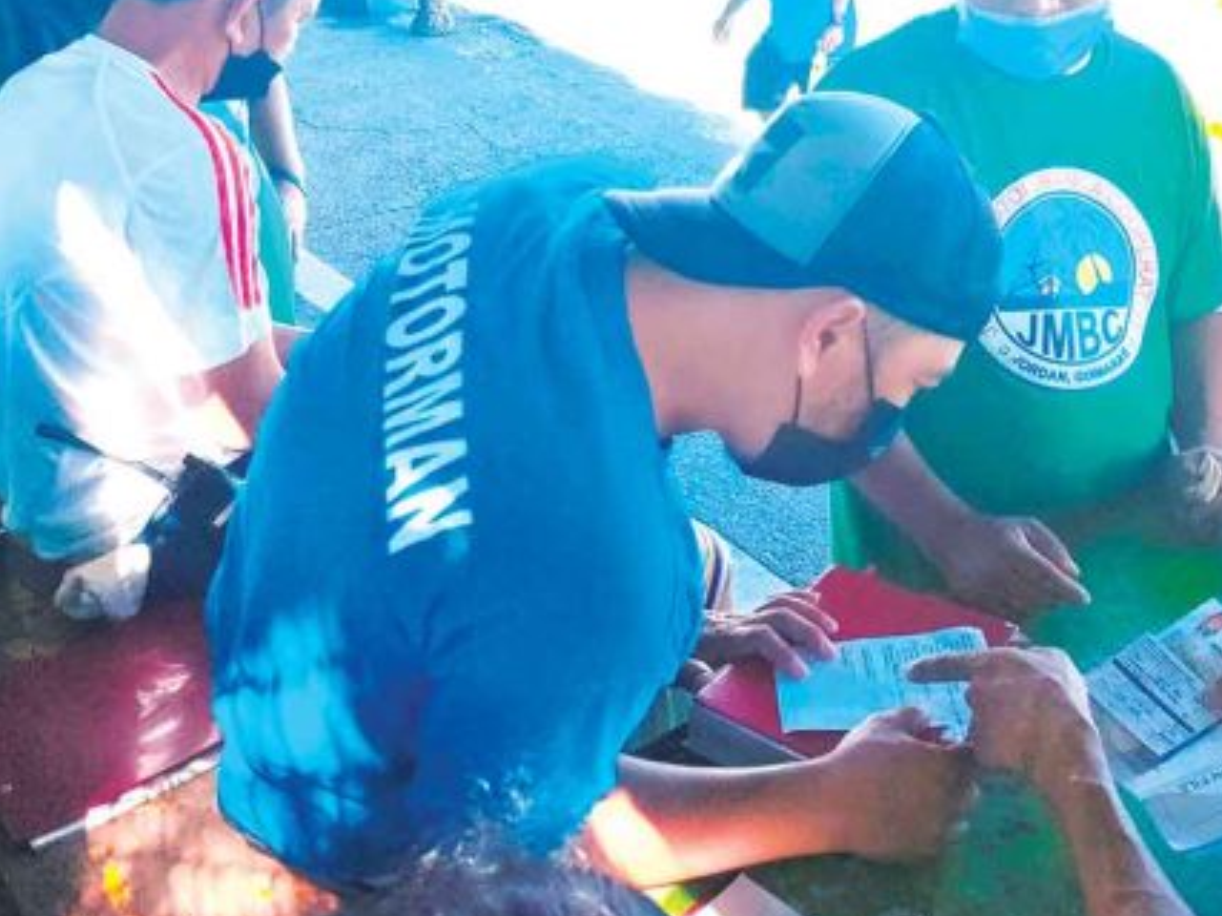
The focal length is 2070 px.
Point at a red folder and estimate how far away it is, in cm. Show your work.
Location: (754, 682)
Edge pixels: (691, 748), (934, 596)
Span in pixels = √((934 - 691)² + (748 - 596)²) = 287 px
True span ≈ 19.7 cm
Depth = focal length · true span / span in pixels = 2070 · 19.7 / 287 = 142.1 cm
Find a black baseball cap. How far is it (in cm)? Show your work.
Location: (837, 216)
Edge pixels: (608, 193), (997, 233)
Span in pixels = √((997 - 608)² + (233 - 193)²) = 391 px
True span ≈ 23.3 cm
Depth = focal length · true span / span in pixels = 2070 · 23.3 / 391 = 123.4 cm
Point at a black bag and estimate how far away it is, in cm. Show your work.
Location: (178, 516)
Edge pixels: (52, 425), (213, 576)
Span in pixels = √((213 - 52)² + (576 - 425)²) = 221 px
True span ≈ 18.6 cm
Depth = focal length · true span / span in pixels = 2070 · 18.6 / 221 = 174.2 cm
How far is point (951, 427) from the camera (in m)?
1.646
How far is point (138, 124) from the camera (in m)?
1.668
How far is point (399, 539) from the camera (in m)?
1.128
